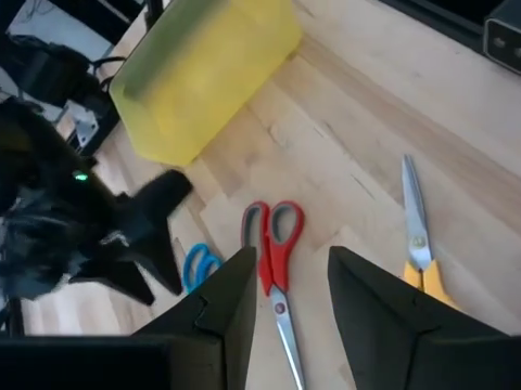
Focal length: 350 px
Looking at the red scissors at (275, 245) and the blue scissors at (210, 260), the one lying closer to the gripper's fingertips is the red scissors.
To place the yellow scissors at (422, 270) at the red scissors at (275, 245), the robot would have to move it horizontally to the left in the image.
versus the yellow scissors at (422, 270), the blue scissors at (210, 260) in camera depth: farther
